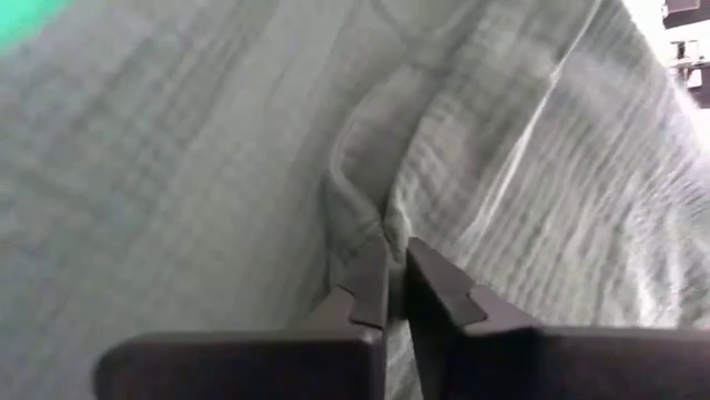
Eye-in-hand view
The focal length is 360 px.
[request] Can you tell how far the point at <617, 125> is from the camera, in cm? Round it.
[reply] 17 cm
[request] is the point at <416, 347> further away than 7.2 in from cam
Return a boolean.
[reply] False
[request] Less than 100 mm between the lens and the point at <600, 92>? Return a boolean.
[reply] False
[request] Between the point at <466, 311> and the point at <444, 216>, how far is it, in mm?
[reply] 66 mm
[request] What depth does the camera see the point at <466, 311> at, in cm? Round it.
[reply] 6 cm
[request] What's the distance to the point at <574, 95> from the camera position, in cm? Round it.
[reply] 16 cm
